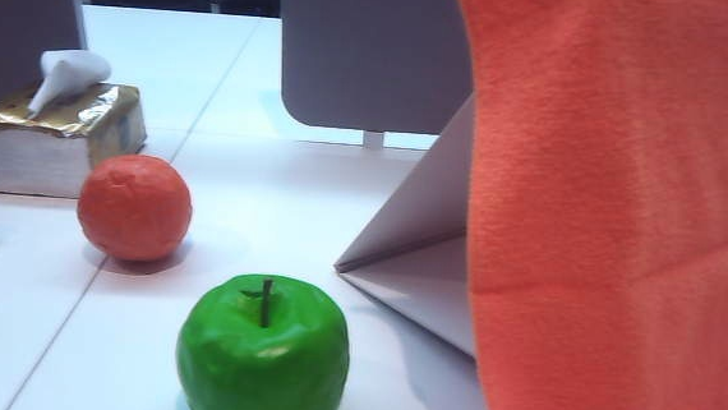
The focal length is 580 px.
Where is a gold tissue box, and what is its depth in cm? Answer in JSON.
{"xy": [42, 156], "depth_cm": 46.3}
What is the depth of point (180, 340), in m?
0.256
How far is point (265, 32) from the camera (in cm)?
110.9
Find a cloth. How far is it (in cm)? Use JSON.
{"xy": [598, 224], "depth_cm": 22.8}
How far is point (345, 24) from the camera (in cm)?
55.9
